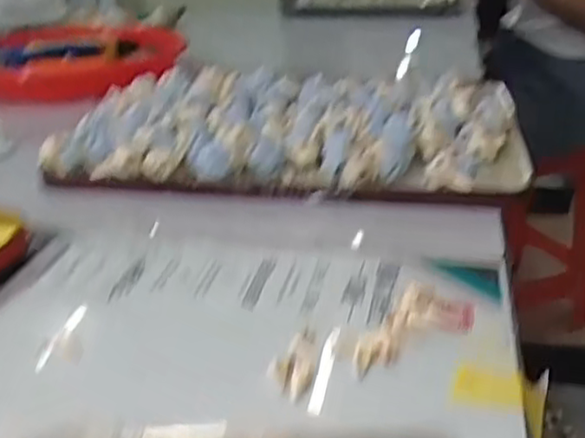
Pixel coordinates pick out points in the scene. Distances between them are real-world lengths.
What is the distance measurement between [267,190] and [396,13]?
2.025 ft

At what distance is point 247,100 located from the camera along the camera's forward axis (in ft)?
1.689

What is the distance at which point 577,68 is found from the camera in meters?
1.299

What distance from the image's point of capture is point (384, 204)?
395 millimetres

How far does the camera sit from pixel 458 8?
946 millimetres

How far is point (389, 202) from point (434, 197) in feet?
0.084

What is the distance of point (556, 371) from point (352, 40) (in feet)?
2.245

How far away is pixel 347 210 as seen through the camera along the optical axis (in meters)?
0.396

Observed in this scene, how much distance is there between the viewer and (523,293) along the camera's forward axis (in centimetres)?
153.3

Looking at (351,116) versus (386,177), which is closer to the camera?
(386,177)

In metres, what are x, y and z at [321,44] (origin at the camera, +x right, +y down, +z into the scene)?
(0.043, -0.255, 1.020)

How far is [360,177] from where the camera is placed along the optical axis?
1.294ft

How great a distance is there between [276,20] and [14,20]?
14.86 inches

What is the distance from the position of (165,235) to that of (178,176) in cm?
5.2

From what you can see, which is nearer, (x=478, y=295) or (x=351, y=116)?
(x=478, y=295)

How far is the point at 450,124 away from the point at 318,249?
15.3 cm

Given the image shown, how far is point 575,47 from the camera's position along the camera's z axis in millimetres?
1248

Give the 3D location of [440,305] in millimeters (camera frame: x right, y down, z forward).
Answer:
(64, 37, 300)

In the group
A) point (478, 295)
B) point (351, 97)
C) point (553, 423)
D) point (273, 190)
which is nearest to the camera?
point (478, 295)

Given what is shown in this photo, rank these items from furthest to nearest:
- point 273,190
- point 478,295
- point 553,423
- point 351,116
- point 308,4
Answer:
point 553,423 > point 308,4 > point 351,116 > point 273,190 > point 478,295

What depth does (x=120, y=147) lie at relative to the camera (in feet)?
1.390

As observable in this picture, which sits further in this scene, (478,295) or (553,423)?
(553,423)

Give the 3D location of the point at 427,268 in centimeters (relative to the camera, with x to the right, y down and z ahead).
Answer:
(6.6, 2.4, 33.5)
